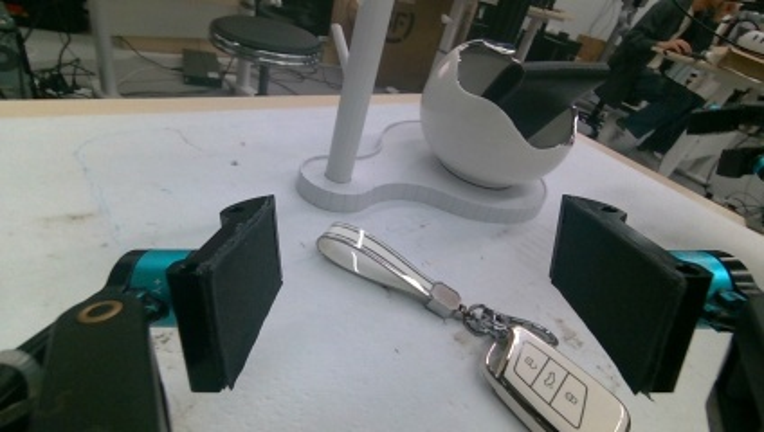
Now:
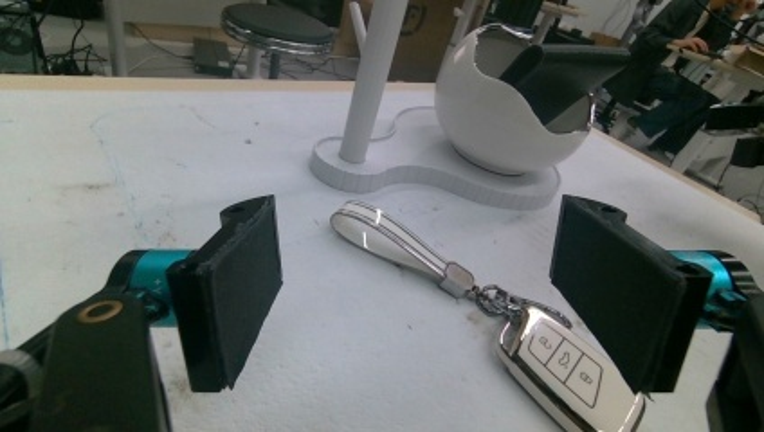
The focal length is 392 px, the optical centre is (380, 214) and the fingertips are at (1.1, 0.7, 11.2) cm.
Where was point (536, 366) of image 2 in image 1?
[522, 387]
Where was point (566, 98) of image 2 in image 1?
[549, 112]
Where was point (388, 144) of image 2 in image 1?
[374, 162]
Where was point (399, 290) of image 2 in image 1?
[386, 312]
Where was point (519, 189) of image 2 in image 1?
[506, 203]
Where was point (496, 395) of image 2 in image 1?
[483, 418]
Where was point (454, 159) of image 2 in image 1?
[441, 174]
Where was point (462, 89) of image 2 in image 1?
[446, 105]
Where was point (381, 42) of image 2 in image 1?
[363, 64]
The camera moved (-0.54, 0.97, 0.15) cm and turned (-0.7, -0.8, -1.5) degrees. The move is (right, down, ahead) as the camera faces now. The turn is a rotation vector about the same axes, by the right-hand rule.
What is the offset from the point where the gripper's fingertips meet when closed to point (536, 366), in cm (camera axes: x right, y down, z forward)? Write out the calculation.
Match in image 1: (522, 387)
Lens distortion: small
Corrected for the turn = (522, 387) rotated by (0.7, 0.8, 1.5) degrees = (523, 386)
Shift in y = 386 - 366 = 20 px
Pixels from centre = 386 - 214 = 172 px
Depth = (focal length × move down - pixels from centre × move ahead) / shift = (392 × 0.97 - 172 × 0.15) / 20 = (380.24 - 25.8) / 20 = 354.44 / 20 = 17.7 cm
Right of the camera = (x - centre x) × depth / focal length = (536 - 380) × 17.7 / 392 = 7.0 cm
Down from the camera = (y - centre y) × depth / focal length = (366 - 214) × 17.7 / 392 = 6.9 cm
From the fingertips = (right, down, depth) - fingertips = (7.0, 6.9, 17.7) - (1.1, 0.7, 11.2) = (5.9, 6.2, 6.5) cm
Between the fingers? no
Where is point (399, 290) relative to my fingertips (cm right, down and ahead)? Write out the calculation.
Match in image 1: (386, 312)
Lens distortion: small
Corrected for the turn = (386, 312) rotated by (0.7, 0.8, 1.5) degrees = (389, 307)
Shift in y = 307 - 290 = 17 px
Pixels from centre = 307 - 214 = 93 px
Depth = (focal length × move down - pixels from centre × move ahead) / shift = (392 × 0.97 - 93 × 0.15) / 17 = (380.24 - 13.95) / 17 = 366.29 / 17 = 21.5 cm
Right of the camera = (x - centre x) × depth / focal length = (399 - 380) × 21.5 / 392 = 1.0 cm
Down from the camera = (y - centre y) × depth / focal length = (290 - 214) × 21.5 / 392 = 4.2 cm
From the fingertips = (right, down, depth) - fingertips = (1.0, 4.2, 21.5) - (1.1, 0.7, 11.2) = (-0.1, 3.5, 10.3) cm
Between the fingers? no
